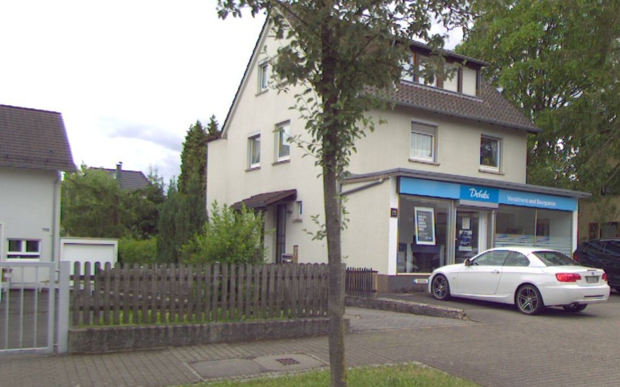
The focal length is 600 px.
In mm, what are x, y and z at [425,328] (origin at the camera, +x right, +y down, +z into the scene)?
(1956, 2180, 9820)

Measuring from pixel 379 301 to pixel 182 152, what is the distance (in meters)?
21.3

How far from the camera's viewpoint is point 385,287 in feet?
51.4

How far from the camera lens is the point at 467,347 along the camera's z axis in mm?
8446

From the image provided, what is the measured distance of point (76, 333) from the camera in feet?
25.7

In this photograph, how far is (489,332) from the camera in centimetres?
962

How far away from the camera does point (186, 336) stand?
8.44m

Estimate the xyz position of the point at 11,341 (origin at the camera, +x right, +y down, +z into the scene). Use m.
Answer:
(-4.22, 2.04, 8.80)

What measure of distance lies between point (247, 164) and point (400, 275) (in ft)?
31.6

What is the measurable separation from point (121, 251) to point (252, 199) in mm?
16699

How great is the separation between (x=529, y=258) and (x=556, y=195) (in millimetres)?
7846

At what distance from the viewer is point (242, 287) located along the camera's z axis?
1091 cm

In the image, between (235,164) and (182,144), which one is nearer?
(235,164)

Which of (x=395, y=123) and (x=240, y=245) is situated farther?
(x=395, y=123)

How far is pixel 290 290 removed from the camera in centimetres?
914

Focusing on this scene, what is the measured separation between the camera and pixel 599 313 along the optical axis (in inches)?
471

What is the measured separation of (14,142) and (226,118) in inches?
568

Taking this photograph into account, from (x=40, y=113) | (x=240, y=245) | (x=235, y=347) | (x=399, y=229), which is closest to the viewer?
(x=235, y=347)

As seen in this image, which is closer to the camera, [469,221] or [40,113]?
[469,221]

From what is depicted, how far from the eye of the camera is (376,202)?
639 inches

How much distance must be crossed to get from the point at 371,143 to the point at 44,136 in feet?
75.7

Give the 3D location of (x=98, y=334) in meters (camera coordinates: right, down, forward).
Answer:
(-2.73, 1.77, 7.92)

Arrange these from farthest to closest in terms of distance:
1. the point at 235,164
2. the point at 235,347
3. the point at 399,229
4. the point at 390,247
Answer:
the point at 235,164, the point at 399,229, the point at 390,247, the point at 235,347
